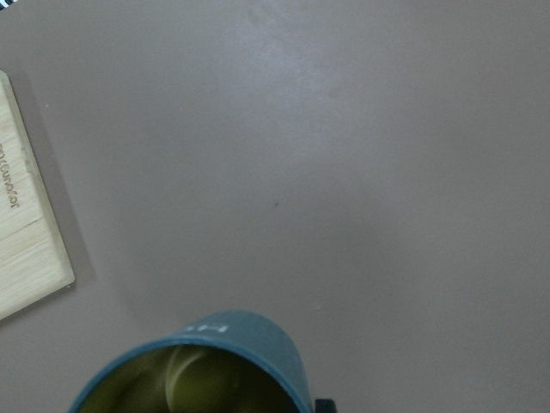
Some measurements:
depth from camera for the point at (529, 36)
33.4 centimetres
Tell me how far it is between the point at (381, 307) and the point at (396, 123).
15.5 centimetres
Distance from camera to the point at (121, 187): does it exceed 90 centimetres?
no
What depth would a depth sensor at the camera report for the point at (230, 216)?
35.3 centimetres
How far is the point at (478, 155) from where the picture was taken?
32.6 centimetres
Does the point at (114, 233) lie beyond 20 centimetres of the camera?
yes
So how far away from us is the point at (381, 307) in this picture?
31.9 centimetres
